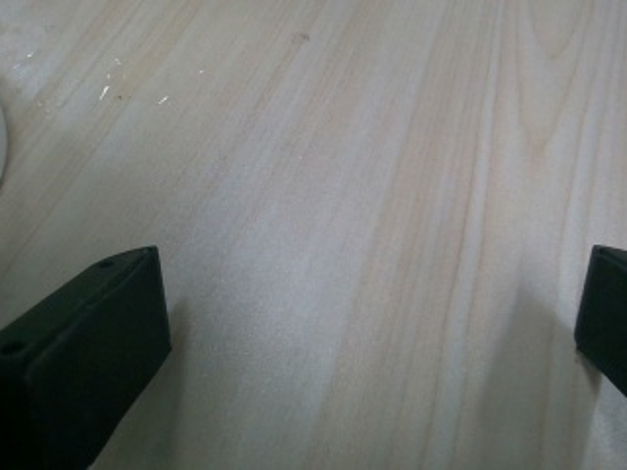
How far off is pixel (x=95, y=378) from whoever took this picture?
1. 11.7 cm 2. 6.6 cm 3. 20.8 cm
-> 2
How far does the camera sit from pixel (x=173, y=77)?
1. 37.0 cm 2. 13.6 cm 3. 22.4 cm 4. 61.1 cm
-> 2
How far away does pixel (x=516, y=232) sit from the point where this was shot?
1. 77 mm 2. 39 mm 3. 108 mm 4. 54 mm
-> 3
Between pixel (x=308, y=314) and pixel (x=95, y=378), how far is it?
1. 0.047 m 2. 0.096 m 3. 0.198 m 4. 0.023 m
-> 1
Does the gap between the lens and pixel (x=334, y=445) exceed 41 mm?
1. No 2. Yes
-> 2
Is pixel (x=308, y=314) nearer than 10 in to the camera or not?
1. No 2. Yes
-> 2
